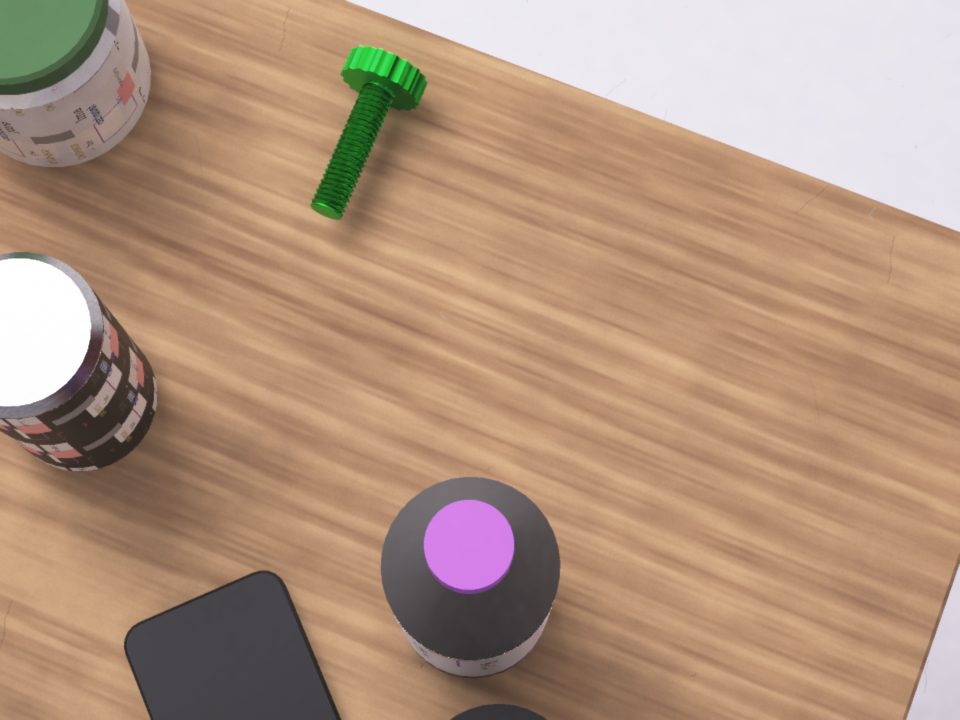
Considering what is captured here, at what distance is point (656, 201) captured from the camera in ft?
2.64

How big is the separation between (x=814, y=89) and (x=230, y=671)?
3.443 ft

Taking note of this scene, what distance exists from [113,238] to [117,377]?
12.1 centimetres

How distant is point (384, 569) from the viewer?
2.076ft

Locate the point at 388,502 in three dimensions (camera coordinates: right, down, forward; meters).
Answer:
(-0.040, 0.063, 0.772)

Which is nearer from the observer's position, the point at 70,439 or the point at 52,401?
the point at 52,401

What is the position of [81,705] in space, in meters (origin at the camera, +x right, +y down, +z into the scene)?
(-0.171, 0.149, 0.752)

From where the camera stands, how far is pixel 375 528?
770mm

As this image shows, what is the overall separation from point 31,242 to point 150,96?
8.8 cm

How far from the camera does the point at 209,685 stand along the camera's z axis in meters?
0.75

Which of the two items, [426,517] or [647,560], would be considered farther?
[647,560]

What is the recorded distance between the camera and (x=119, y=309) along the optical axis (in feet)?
2.60

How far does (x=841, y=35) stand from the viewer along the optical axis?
5.386 feet

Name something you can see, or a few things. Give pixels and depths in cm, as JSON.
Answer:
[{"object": "bolt", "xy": [374, 100], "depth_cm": 79.1}]

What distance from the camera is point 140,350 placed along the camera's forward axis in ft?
2.52

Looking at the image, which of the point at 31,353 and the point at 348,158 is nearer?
the point at 31,353

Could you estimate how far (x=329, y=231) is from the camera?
802 mm

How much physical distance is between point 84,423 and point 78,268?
12.3 cm
